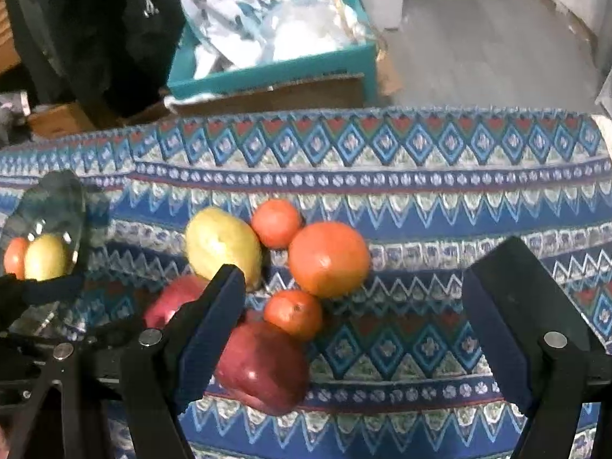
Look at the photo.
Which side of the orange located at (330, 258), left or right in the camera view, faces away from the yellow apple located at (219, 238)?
Right.
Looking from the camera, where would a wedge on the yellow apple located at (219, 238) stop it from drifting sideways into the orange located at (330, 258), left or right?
Right.
